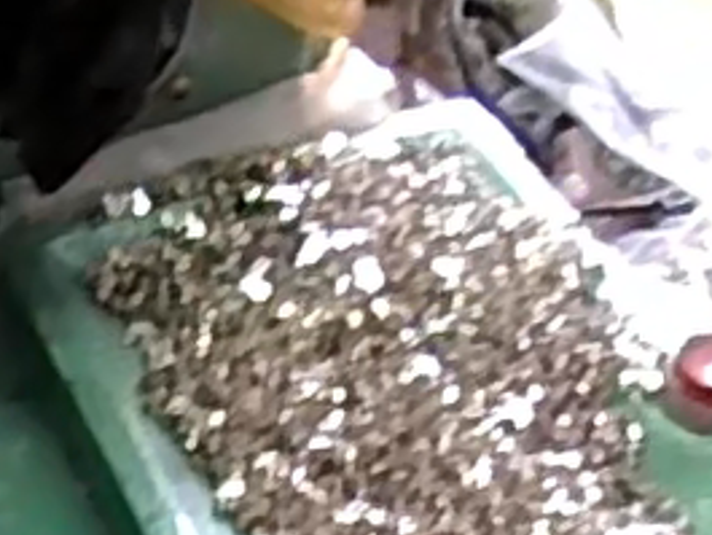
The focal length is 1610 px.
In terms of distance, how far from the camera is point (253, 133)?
0.468 m

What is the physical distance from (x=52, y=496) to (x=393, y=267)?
0.108 meters

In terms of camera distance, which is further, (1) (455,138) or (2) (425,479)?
(1) (455,138)

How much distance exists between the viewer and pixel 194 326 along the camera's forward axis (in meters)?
0.422

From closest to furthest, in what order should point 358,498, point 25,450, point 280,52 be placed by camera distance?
point 358,498
point 25,450
point 280,52

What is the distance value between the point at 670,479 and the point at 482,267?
76 millimetres

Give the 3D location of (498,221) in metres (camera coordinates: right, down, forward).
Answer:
(0.039, -0.013, 0.444)

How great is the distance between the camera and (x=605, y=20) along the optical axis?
53.9 cm

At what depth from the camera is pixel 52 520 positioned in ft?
1.349

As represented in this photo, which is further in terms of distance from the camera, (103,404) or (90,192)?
(90,192)

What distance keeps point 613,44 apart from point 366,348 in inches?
7.19

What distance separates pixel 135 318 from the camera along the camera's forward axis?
425 millimetres

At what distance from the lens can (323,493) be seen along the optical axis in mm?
384

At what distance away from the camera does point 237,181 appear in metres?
0.455

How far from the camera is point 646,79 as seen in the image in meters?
0.557

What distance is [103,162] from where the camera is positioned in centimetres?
45.5

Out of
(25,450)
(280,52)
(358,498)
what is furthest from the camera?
(280,52)

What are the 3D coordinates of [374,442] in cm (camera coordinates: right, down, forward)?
(0.4, 4.3, 39.3)

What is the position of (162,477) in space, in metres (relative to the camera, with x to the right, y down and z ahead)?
(-0.046, 0.050, 0.384)

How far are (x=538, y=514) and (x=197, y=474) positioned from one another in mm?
82

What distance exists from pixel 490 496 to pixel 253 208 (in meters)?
0.113

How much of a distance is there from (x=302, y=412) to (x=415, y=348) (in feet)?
0.110
